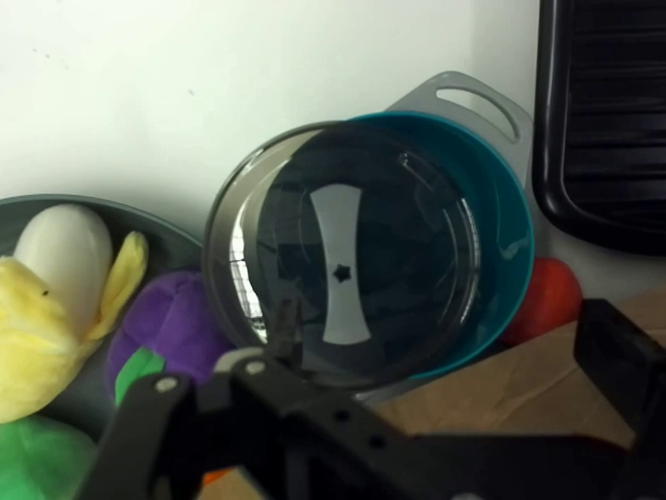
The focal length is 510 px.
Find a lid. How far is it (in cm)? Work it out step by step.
Location: (343, 257)
Edge pixels: (219, 194), (468, 313)
Size in pixels = √((468 − 219)² + (313 − 194)²) = 276 px
Actual size ≈ 11.0 cm
Depth = focal length × actual size ÷ size in pixels = 510 × 11.0 ÷ 276 = 20.3 cm
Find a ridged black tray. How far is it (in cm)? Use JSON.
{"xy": [662, 121], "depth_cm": 27.2}
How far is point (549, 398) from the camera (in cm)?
20.4
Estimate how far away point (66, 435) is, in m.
0.283
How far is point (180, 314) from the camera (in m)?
0.233
